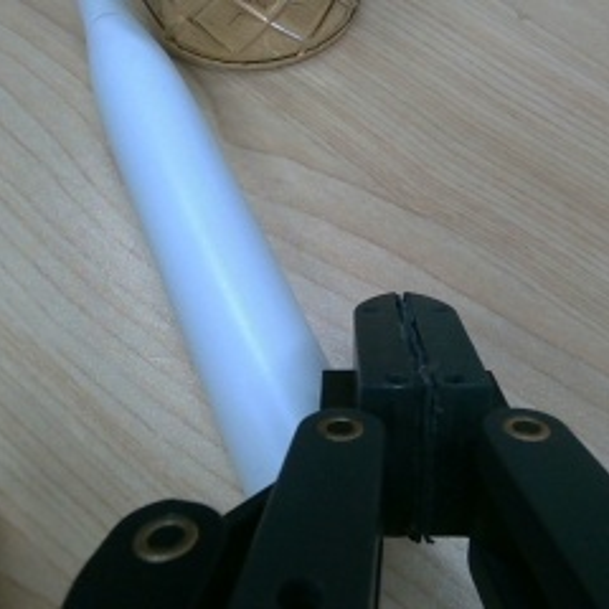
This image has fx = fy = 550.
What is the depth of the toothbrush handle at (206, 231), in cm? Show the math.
Physical span ~ 2.4 cm
Opposite edges: (152, 252), (250, 214)
Span in the image = sqrt((250 - 152)**2 + (252 - 214)**2) = 105 px
Depth = focal length * physical span / span in the image = 550 * 2.4 / 105 = 12.6 cm
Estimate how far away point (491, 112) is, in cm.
15.9
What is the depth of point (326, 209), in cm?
14.5
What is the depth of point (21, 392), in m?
0.125
